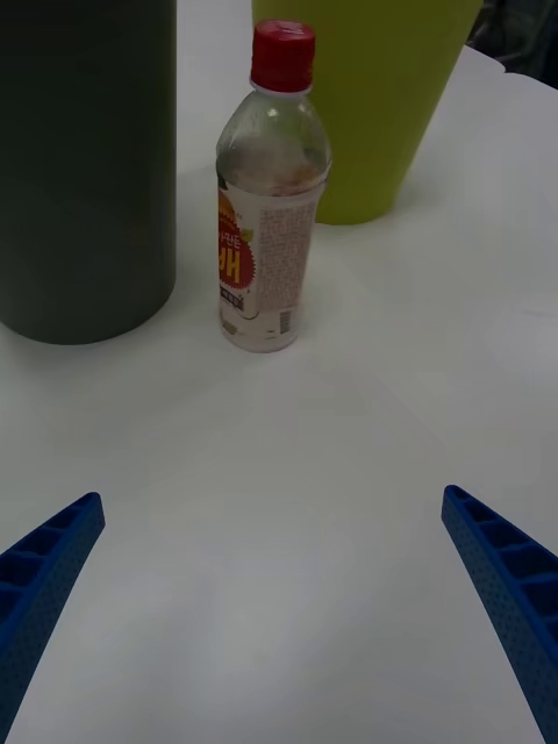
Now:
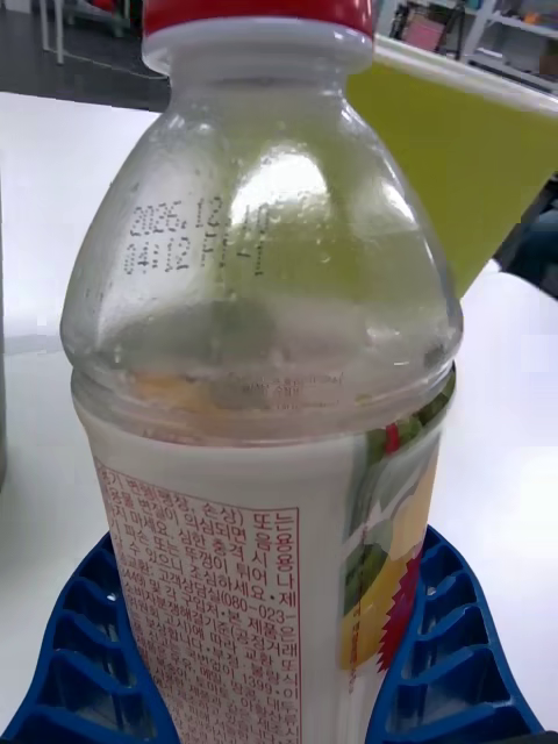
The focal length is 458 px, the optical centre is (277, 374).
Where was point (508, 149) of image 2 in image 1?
out of view
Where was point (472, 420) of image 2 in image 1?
[468, 194]
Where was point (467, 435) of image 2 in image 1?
[464, 204]
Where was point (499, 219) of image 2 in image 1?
[454, 20]
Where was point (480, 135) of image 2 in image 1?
out of view
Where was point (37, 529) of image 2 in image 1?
[201, 281]
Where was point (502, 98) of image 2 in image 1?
out of view
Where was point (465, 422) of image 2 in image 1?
[463, 197]
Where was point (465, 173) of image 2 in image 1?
out of view
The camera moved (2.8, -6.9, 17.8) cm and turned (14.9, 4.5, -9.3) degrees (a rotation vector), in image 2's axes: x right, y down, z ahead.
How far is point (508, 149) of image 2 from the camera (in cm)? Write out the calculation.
Match in image 1: out of view, so can't triangulate
Depth by eye ≈ 17.9 cm
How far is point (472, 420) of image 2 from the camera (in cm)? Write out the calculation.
Match in image 1: (468, 194)
Lens distortion: small
With the camera's turn undone = (468, 194) rotated by (-14.9, -4.5, 9.3) degrees = (433, 351)
Shift in y = 351 − 420 = -69 px
Pixels from centre = 351 − 374 = -23 px
Depth = (focal length × move down − pixels from centre × move ahead) / shift = (458 × (-6.9) − (-23) × 17.8) / (-69) = (-3160.2 − (-409.4)) / (-69) = -2750.8 / (-69) = 39.9 cm
